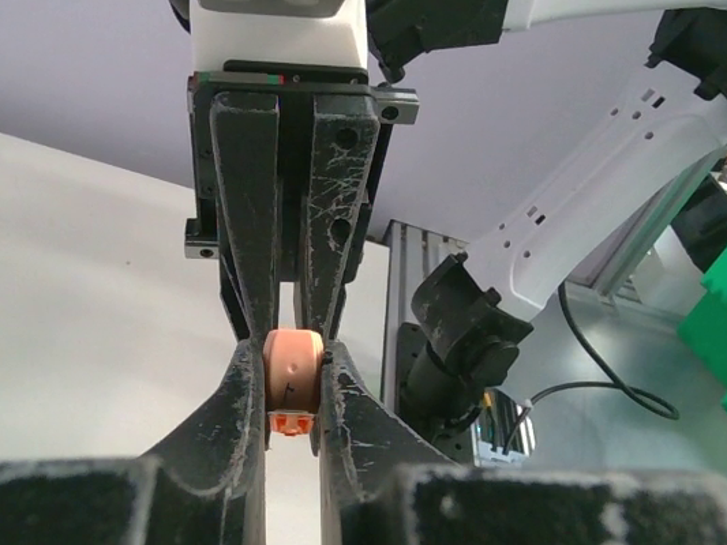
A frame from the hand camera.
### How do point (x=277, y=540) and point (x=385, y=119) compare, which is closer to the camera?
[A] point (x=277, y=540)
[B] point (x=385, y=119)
A

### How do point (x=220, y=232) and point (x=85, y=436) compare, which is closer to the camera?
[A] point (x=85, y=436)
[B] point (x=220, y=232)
B

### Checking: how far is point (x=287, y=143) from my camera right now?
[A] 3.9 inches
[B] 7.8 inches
B

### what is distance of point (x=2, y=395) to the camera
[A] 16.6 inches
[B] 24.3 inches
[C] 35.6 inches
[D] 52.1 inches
A

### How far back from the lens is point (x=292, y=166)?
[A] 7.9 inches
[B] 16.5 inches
A

